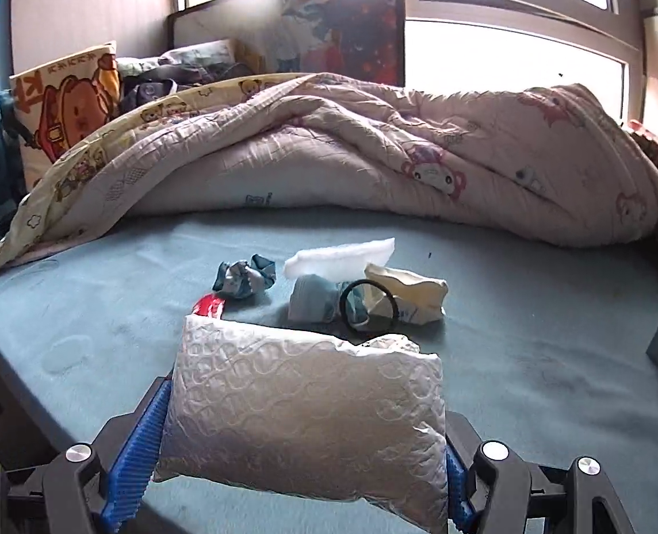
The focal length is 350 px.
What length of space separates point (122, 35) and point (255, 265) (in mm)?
988

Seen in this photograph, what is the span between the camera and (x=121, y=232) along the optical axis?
1.745 ft

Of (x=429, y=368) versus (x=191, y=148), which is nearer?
(x=429, y=368)

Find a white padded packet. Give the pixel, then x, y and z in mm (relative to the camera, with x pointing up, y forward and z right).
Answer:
[307,419], at (-37, 81, -5)

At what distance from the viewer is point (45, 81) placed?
0.50 meters

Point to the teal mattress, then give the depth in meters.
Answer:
(543, 390), 0.252 meters

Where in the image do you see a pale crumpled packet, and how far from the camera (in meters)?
[410, 295], 0.325 meters

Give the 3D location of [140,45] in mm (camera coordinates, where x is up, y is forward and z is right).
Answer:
(727, 858, -565)

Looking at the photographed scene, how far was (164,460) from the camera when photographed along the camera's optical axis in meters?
0.08

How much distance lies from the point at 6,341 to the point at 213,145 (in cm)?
43.4

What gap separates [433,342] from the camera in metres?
0.31

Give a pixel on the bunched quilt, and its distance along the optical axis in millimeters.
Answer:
[399,160], 542 millimeters

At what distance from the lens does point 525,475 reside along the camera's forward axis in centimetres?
6.2

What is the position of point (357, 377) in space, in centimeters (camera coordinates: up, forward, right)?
(-2.6, 8.3, 0.7)

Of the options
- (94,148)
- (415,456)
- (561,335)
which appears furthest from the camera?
(94,148)

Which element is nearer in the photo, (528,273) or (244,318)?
(244,318)

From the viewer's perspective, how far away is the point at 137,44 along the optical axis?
0.84m

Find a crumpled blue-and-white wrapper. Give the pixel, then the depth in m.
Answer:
(244,278), 0.357 m

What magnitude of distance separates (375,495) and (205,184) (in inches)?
22.13

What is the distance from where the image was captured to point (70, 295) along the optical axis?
368mm

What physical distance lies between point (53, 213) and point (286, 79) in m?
0.50

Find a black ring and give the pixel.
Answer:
(370,304)

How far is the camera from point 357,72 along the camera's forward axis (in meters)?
0.79
